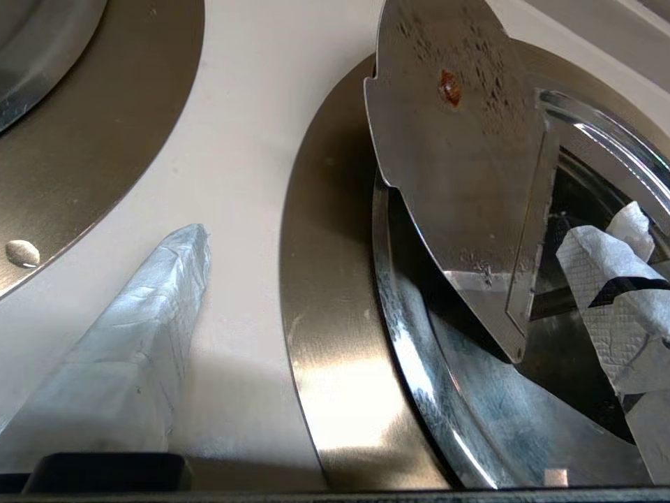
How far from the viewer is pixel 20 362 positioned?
0.111m

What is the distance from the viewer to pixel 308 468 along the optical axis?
0.126m

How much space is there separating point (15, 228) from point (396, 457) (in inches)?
4.90

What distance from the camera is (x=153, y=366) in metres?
0.081

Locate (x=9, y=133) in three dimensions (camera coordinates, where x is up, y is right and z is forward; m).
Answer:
(0.033, -0.092, 0.129)

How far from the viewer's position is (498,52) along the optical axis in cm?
19.0

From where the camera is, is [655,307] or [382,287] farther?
[382,287]

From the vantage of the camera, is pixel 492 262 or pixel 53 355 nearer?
pixel 53 355

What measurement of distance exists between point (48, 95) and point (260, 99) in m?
0.067

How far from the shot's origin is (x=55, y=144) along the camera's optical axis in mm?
133

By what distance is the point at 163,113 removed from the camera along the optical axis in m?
0.151

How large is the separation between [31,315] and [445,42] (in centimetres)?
15.5

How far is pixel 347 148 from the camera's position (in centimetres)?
17.4

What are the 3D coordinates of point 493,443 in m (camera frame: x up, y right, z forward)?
(-0.063, 0.052, 0.145)

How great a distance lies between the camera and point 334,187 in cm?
16.5

